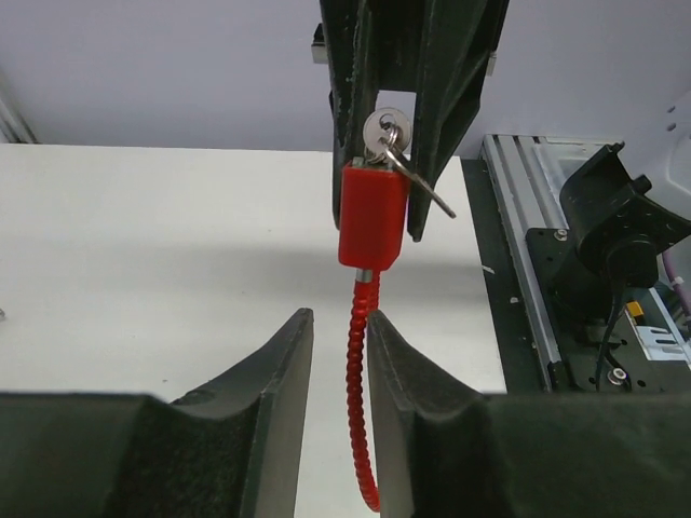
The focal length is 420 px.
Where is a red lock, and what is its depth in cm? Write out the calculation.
Position in the image: (373, 193)
Edges: (363, 268), (377, 169)
Size in pixels = sqrt((377 - 363)^2 + (268 - 169)^2) = 100 px
Physical size: about 2.9 cm
Distance = focal length * physical size / size in pixels = 420 * 2.9 / 100 = 12.2 cm
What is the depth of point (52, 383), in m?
0.360
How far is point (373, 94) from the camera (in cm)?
15.5
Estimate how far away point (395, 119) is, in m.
0.124
